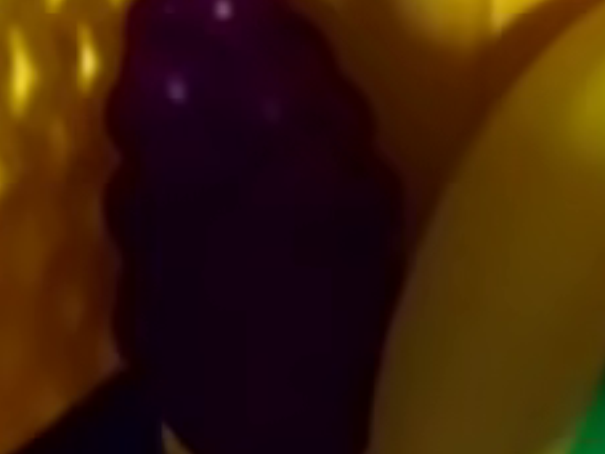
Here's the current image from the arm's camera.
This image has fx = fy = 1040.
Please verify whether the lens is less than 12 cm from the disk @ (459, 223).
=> Not found
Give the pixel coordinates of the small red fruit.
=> No small red fruit in view
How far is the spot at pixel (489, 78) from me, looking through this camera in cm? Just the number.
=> 20.7
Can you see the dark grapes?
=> Yes
